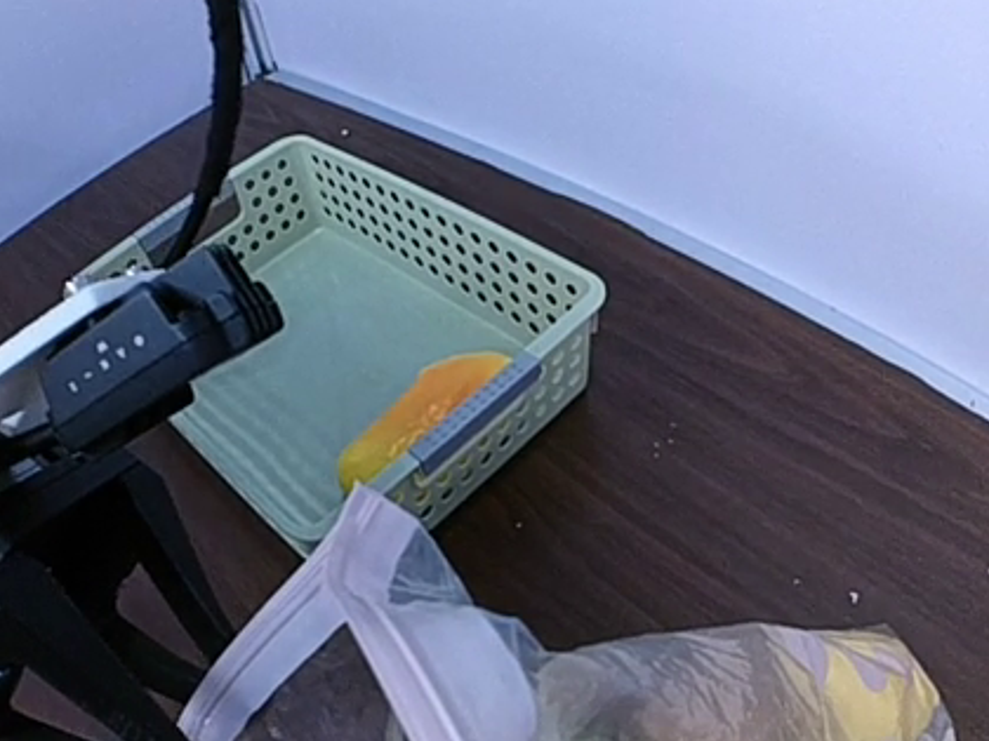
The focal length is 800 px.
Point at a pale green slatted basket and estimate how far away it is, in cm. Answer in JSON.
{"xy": [389, 278], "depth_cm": 55.4}
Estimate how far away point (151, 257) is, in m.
0.510
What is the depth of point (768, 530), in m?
0.404
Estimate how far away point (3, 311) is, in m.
0.614
